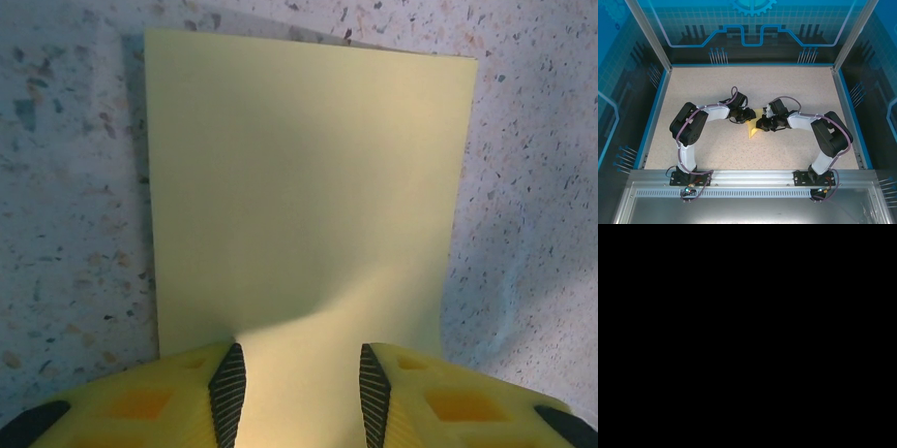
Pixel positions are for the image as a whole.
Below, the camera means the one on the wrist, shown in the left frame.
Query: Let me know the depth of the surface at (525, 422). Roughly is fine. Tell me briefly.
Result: The depth is 59 millimeters.
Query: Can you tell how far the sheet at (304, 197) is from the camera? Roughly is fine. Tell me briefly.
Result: About 91 millimeters from the camera.
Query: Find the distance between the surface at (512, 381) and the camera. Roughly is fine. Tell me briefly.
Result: It's 209 millimeters away.
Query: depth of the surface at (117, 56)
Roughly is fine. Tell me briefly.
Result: It's 61 millimeters away.
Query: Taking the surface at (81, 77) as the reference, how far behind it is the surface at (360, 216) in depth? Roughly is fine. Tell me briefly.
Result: My estimate is 45 millimeters.
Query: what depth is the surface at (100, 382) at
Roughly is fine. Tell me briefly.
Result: Depth: 70 millimeters.
